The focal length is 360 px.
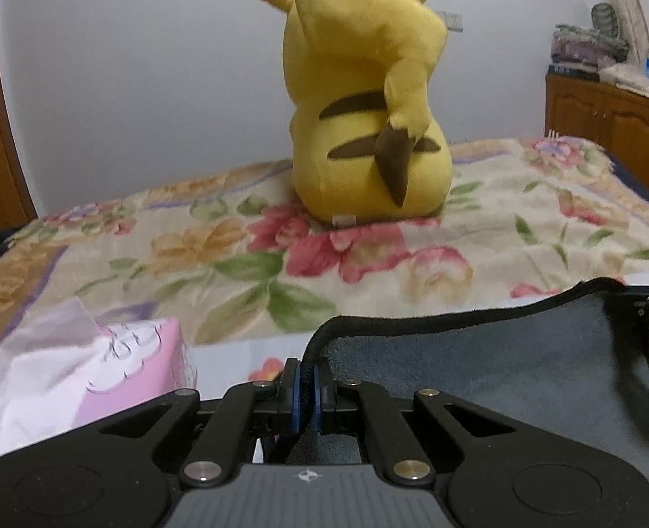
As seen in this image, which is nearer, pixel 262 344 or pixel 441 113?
pixel 262 344

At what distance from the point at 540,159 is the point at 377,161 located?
0.546m

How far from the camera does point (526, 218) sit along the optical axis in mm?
460

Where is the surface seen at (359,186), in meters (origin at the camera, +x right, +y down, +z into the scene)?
(0.043, -0.095, 0.428)

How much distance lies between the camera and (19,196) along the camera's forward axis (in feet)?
3.692

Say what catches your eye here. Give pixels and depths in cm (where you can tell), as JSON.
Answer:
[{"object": "grey towel", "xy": [497, 365], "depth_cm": 19.1}, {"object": "large yellow Pikachu plush", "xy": [368, 98], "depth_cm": 41.0}, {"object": "cabinet", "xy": [615, 122]}, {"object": "pink tissue pack", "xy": [117, 365], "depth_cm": 16.5}]

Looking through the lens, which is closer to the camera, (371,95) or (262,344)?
(262,344)

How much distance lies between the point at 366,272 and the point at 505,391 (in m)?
0.215

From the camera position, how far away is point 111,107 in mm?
1163

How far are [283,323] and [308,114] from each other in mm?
299

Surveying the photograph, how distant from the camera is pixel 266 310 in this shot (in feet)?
1.099

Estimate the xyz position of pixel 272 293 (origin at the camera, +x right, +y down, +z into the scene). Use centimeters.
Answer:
(-5.3, 3.0, 35.9)

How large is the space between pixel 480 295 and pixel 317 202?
244 millimetres

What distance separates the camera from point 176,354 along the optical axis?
19.6cm

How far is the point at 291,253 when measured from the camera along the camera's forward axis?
41.6 cm

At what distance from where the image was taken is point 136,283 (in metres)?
0.400

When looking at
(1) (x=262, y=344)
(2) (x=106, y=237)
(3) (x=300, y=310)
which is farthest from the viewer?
(2) (x=106, y=237)

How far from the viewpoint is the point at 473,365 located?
0.612 feet
